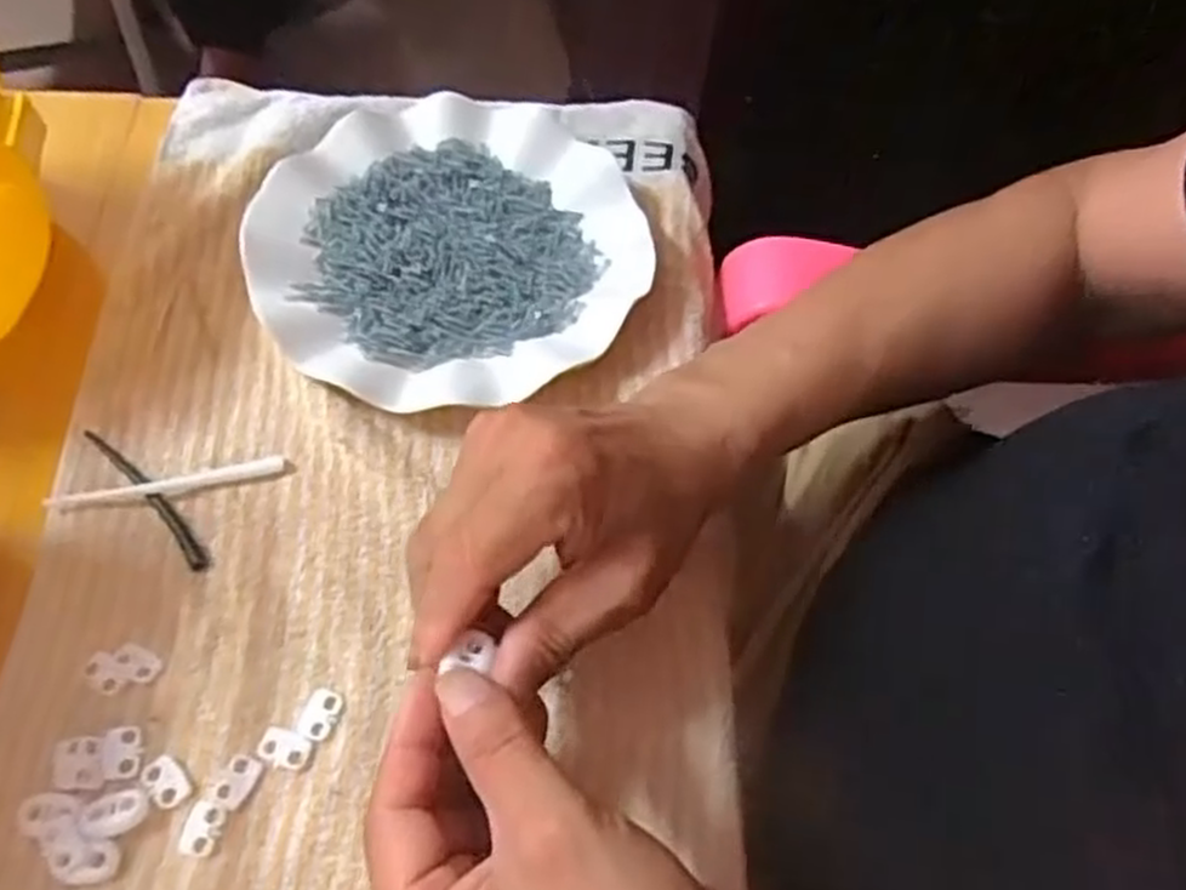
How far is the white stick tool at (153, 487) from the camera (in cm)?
39.3
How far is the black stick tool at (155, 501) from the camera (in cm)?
39.1
